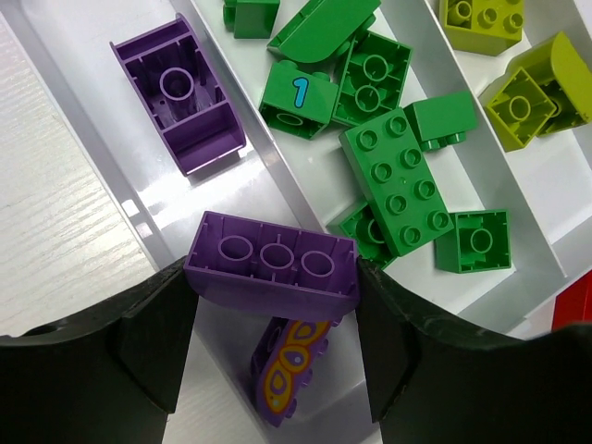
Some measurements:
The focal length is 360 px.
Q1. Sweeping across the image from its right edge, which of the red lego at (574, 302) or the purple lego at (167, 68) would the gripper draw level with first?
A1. the red lego

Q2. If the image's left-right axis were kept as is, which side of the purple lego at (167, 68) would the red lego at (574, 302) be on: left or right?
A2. right

